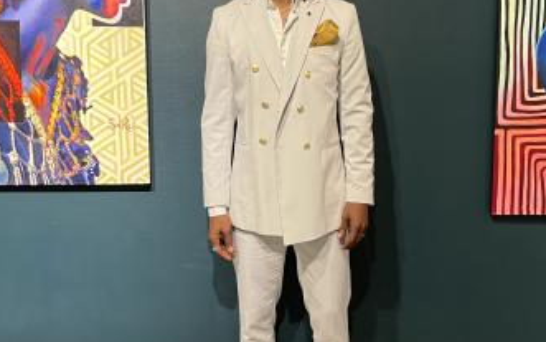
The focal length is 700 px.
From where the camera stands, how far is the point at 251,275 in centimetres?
201

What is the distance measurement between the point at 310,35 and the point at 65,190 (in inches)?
36.1

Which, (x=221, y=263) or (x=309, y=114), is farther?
(x=221, y=263)

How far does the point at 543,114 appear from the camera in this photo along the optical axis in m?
2.09

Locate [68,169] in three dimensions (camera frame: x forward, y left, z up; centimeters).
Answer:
(216, 62, 1)

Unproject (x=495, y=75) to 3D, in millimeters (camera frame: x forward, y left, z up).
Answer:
(2094, -678, 291)

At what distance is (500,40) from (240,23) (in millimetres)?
786

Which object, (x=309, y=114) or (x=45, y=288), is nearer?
(x=309, y=114)

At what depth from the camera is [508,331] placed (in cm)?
225

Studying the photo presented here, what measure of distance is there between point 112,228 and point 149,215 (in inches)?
4.7

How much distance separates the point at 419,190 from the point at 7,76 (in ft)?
4.25

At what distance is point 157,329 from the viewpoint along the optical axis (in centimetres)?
227

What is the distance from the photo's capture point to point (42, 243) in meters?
2.23

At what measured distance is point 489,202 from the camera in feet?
7.15

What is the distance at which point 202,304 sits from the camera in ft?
7.41

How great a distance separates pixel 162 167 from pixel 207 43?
0.44 m

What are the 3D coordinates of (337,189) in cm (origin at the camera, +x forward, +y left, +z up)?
(195, -18, -5)

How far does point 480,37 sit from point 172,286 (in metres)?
1.24

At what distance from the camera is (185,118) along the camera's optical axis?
85.1 inches

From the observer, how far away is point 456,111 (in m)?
2.14
